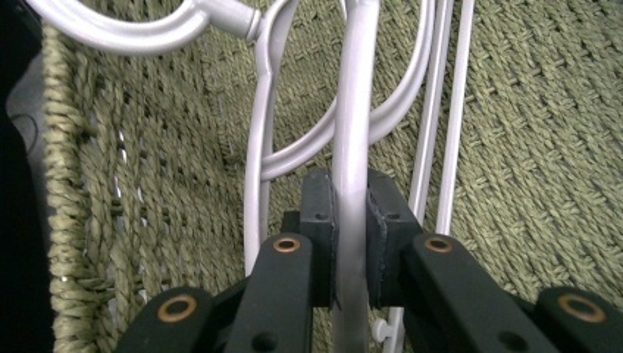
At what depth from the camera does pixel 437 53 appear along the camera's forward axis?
190 mm

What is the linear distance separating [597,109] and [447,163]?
0.080m

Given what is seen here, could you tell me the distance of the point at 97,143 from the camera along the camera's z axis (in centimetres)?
10.3

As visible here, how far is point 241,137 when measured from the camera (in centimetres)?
20.9

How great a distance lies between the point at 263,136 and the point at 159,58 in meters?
0.097

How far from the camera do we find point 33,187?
985 mm

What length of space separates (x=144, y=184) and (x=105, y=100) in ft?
0.107

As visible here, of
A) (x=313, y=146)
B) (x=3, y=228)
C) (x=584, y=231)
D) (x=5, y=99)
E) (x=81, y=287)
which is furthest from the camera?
(x=5, y=99)

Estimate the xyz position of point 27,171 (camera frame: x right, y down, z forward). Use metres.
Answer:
(-0.902, -0.015, 1.000)

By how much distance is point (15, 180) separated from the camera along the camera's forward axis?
944mm

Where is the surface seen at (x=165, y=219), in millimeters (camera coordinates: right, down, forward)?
(-57, 17, 123)

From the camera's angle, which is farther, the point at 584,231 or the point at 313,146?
the point at 584,231

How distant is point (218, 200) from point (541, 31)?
207 mm

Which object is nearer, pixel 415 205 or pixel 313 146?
pixel 313 146

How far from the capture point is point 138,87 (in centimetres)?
13.8

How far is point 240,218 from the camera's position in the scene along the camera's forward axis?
196 mm

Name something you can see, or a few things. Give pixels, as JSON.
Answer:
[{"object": "held hanger", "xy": [353, 111]}]

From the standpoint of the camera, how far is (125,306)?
3.67 inches
